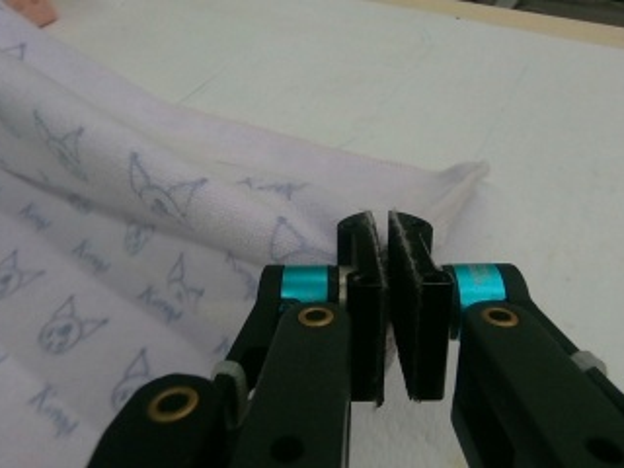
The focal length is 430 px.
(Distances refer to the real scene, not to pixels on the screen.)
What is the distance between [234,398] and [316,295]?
0.083 ft

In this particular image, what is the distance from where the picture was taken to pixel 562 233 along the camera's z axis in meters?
0.200

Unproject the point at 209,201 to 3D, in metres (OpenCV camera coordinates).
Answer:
(-0.041, -0.013, 0.174)

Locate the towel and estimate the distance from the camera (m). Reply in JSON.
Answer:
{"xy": [71, 225], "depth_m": 0.222}

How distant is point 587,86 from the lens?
26.8 cm

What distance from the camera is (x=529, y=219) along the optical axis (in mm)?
207

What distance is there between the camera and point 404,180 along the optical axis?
22.6cm

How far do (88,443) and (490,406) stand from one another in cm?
16.5

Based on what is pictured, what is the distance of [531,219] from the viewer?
207mm

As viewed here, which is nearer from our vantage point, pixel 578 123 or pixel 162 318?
pixel 162 318

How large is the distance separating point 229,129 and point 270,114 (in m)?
0.043

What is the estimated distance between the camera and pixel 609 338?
0.543 ft

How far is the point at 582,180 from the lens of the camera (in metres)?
0.219

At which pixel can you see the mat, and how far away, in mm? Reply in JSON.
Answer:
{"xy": [556, 125], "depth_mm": 248}

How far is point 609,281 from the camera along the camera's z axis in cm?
18.1

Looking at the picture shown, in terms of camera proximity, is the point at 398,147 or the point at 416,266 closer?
the point at 416,266

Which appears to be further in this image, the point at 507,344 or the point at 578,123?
the point at 578,123

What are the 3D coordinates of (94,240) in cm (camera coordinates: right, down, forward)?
(-10.7, 0.3, 21.5)

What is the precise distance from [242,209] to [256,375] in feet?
0.345
